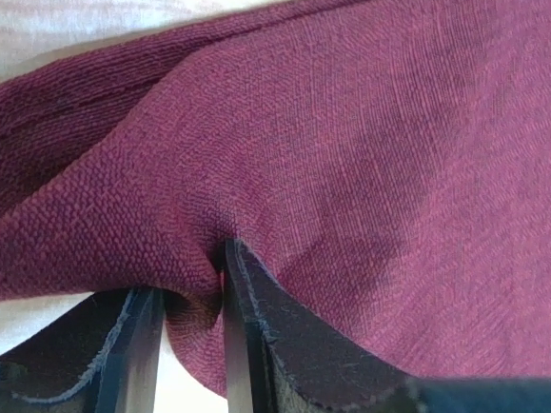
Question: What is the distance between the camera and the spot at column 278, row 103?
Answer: It's roughly 15.4 centimetres from the lens.

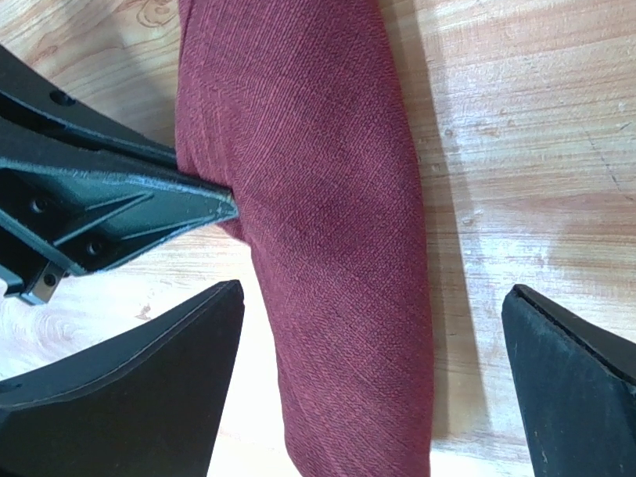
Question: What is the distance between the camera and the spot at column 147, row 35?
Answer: It's roughly 24.0 centimetres from the lens.

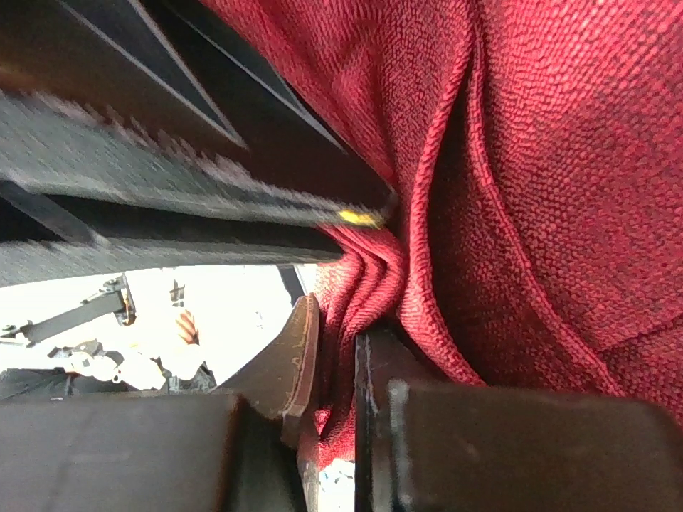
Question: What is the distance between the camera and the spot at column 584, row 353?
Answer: It's roughly 8.1 centimetres from the lens.

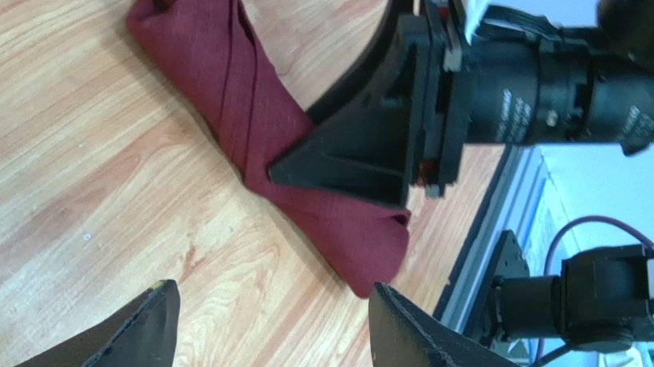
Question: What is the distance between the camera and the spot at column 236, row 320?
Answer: It's roughly 29.6 centimetres from the lens.

